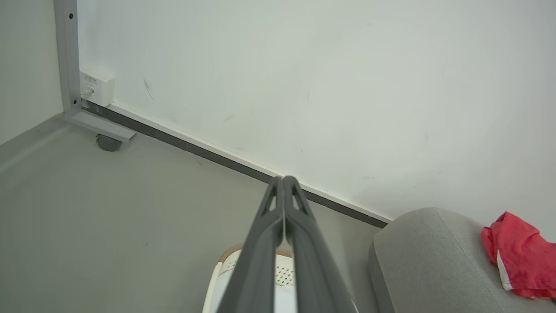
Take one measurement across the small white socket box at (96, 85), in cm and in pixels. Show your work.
Real span: about 10.0 cm
Endpoints: (92, 102), (100, 70)
Span in pixels = sqrt((100 - 92)^2 + (102 - 70)^2) = 33 px
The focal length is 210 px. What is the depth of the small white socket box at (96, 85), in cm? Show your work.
Depth = focal length * real span / span in pixels = 210 * 10.0 / 33 = 63.6 cm
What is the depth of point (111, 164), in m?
0.599
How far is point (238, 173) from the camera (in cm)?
81.5
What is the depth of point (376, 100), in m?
0.645
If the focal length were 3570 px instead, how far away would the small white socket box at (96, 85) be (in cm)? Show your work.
Depth = focal length * real span / span in pixels = 3570 * 10.0 / 33 = 1081.8 cm
